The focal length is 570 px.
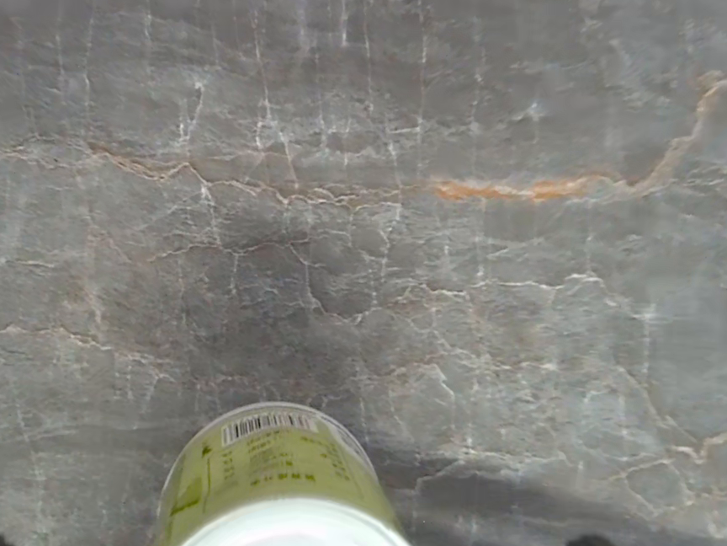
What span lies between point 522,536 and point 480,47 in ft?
0.519

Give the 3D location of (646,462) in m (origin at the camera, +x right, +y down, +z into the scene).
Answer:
(0.098, 0.062, 0.223)

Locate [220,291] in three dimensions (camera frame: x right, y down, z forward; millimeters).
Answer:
(-47, 6, 179)

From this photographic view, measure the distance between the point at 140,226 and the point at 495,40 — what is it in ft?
0.423

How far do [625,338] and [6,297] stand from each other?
208mm

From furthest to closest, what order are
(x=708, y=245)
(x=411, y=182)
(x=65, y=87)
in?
1. (x=708, y=245)
2. (x=411, y=182)
3. (x=65, y=87)

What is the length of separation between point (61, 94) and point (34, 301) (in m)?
0.061

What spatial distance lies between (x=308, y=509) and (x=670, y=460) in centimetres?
15.5

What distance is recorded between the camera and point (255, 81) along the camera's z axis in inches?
6.87

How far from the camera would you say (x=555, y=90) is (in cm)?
19.9

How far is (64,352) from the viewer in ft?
0.555

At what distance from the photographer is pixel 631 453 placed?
0.726 feet

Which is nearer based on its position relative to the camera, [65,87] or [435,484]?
[65,87]

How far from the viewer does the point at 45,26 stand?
157 mm

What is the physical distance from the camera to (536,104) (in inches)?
7.81

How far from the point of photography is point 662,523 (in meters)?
0.228

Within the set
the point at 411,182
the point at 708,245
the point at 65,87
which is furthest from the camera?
the point at 708,245

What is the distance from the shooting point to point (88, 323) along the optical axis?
0.170 m

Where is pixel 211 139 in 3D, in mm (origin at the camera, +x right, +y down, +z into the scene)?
(-49, -40, 173)

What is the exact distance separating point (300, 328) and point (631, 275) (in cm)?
11.7

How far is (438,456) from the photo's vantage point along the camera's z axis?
204 mm

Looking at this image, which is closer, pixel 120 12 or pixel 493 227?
pixel 120 12
